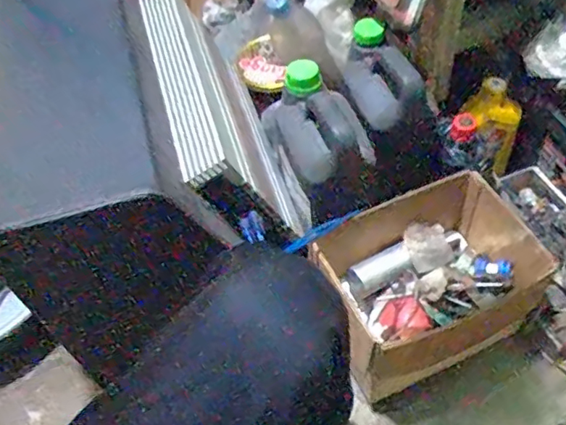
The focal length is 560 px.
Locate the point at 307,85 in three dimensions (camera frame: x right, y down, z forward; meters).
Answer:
(0.035, -0.177, 0.791)

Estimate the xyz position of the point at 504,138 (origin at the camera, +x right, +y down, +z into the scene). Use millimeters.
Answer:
(372, -124, 924)

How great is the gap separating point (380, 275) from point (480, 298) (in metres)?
0.147

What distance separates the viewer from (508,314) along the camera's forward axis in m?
0.785

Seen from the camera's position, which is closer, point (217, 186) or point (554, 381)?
point (217, 186)

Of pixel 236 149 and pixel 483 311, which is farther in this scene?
pixel 483 311

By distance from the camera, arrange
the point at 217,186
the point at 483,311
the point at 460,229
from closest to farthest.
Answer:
1. the point at 217,186
2. the point at 483,311
3. the point at 460,229

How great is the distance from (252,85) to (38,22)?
1.221 feet

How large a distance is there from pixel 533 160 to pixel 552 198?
0.240ft

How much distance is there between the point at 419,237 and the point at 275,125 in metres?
0.279

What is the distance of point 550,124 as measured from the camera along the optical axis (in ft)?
2.921

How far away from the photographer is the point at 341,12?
914 mm

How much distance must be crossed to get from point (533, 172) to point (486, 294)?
29.1cm

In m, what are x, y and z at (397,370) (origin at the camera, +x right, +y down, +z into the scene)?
(0.165, 0.228, 0.789)

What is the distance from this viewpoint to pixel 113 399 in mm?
443

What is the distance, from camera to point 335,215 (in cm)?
81.2

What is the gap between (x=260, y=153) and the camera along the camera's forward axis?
2.511 ft

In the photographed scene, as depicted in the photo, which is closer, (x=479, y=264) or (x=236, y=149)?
(x=236, y=149)

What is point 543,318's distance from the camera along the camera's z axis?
2.577 feet

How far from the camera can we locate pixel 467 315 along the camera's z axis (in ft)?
2.566

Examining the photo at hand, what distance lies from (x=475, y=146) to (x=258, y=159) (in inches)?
13.71

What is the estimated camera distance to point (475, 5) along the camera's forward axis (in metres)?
0.782

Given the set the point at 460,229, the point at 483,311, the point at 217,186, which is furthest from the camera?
the point at 460,229
